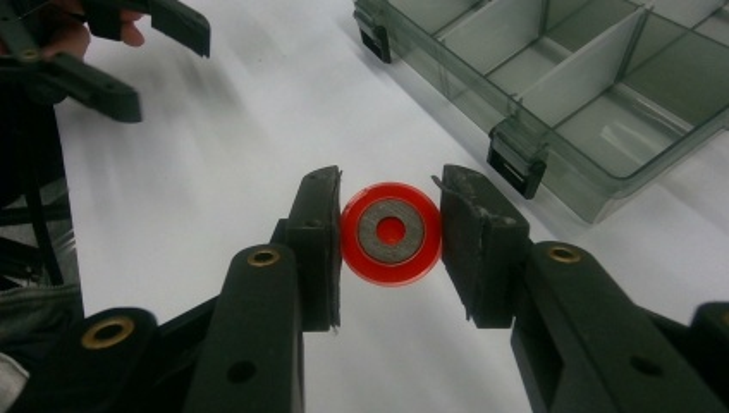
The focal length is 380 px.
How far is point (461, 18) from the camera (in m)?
0.23
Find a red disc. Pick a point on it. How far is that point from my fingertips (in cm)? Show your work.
Where the fingertips would meet: pixel (393, 228), depth ≈ 11.2 cm
Red disc: pixel (391, 215), depth ≈ 9.4 cm
Ahead = object depth − fingertip depth = 9.4 − 11.2 = -1.8 cm
Right of the fingertips ≈ -0.2 cm
Down from the fingertips ≈ -0.4 cm
Distance = √(ahead² + right² + down²) = √((-1.8)² + (-0.2)² + (-0.4)²) = 1.9 cm
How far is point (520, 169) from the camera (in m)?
0.15
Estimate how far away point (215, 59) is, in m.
0.29
